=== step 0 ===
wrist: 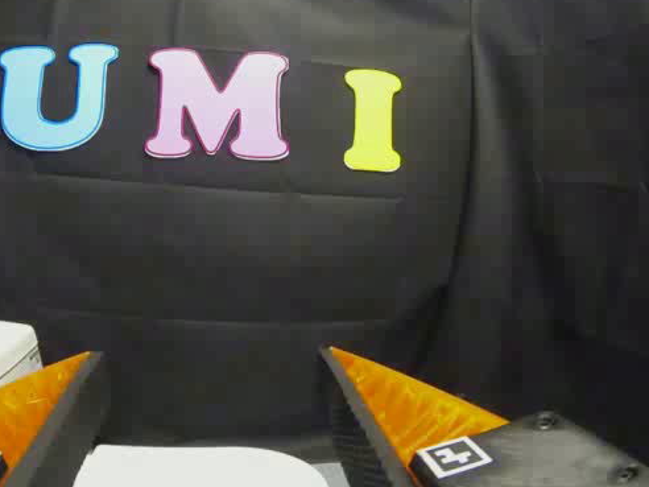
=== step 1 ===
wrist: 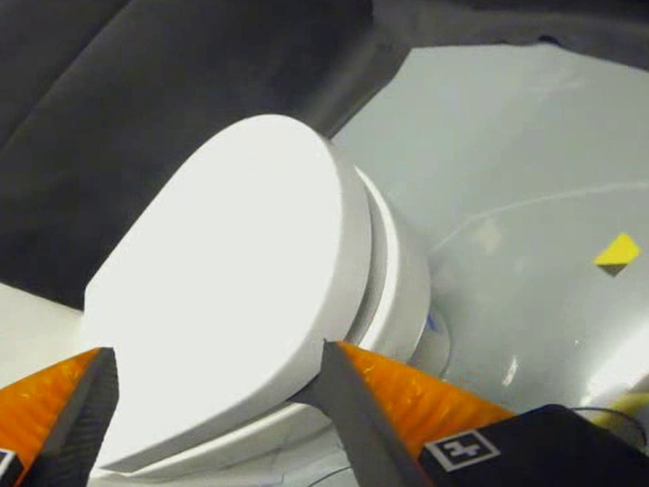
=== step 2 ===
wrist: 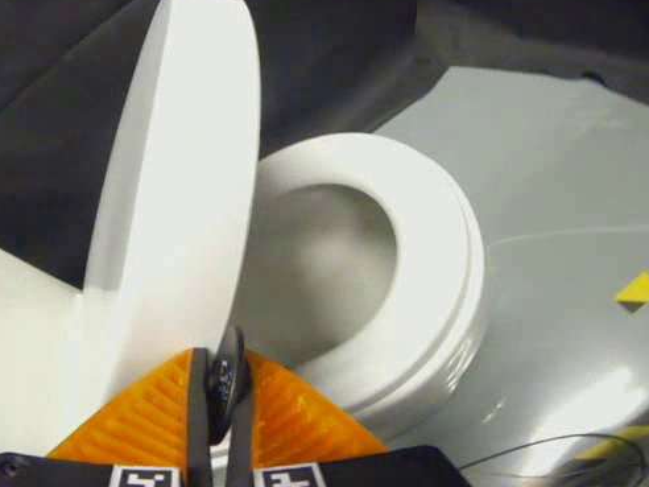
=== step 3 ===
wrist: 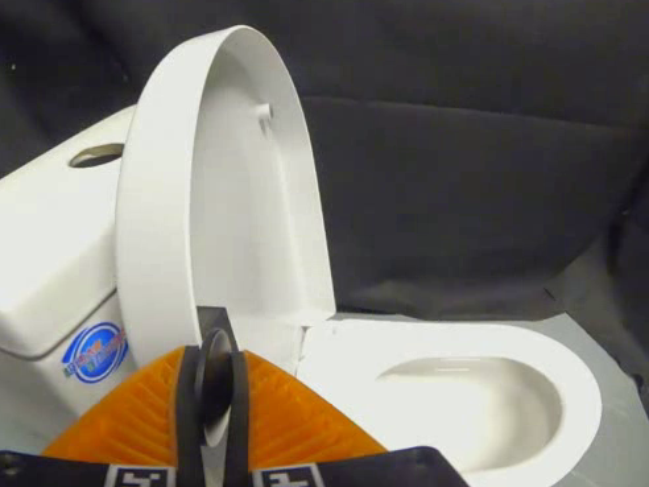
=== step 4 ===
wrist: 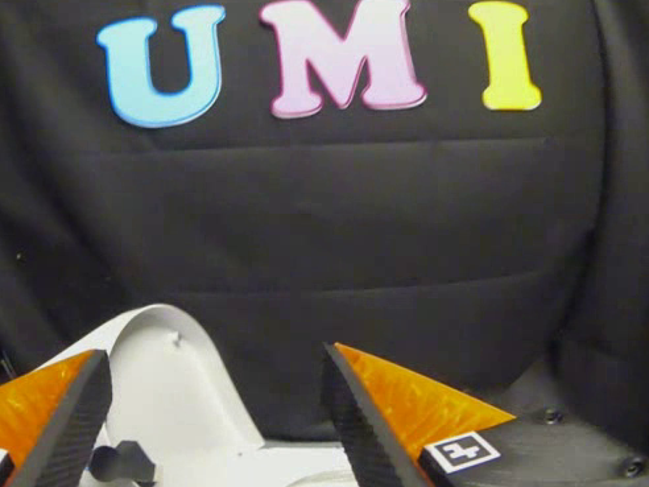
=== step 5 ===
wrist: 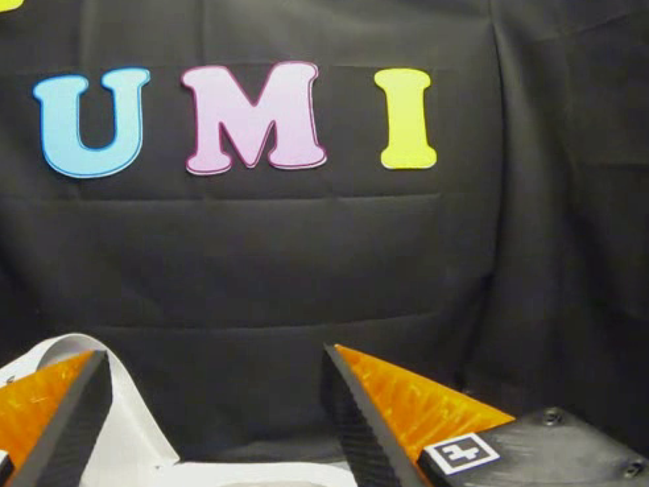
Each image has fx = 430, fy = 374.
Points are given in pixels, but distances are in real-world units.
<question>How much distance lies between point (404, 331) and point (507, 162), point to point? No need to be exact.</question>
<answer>Best guess: 64cm.</answer>
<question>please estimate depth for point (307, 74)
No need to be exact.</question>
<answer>About 111cm from the camera.</answer>
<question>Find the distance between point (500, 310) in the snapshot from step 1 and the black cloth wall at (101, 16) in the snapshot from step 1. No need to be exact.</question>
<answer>My estimate is 91cm.</answer>
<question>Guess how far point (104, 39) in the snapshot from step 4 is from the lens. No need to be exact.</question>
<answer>It's 90cm away.</answer>
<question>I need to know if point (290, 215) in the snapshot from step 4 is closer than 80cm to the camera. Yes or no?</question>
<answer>no</answer>
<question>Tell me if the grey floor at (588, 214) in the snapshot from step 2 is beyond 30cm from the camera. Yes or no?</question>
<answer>yes</answer>
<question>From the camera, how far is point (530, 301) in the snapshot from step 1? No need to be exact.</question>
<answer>Point (530, 301) in the snapshot from step 1 sits about 58cm away.</answer>
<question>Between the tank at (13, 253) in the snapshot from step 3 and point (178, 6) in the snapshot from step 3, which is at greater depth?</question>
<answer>Point (178, 6) in the snapshot from step 3 is the more distant one.</answer>
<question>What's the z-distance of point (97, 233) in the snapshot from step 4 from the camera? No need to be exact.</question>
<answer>I'd estimate 98cm.</answer>
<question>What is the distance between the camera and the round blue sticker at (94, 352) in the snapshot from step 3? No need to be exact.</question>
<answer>The camera is 23cm from the round blue sticker at (94, 352) in the snapshot from step 3.</answer>
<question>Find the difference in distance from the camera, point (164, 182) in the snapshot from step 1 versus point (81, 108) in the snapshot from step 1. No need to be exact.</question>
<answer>21cm.</answer>
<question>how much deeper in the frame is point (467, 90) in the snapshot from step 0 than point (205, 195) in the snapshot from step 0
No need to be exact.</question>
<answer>Just about 23cm.</answer>
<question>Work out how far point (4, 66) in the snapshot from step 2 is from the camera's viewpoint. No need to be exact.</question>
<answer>I'd estimate 57cm.</answer>
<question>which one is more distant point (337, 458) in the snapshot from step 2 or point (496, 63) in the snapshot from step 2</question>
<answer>Point (496, 63) in the snapshot from step 2 sits farther back.</answer>
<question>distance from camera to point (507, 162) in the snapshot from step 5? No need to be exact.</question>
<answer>Point (507, 162) in the snapshot from step 5 sits about 122cm away.</answer>
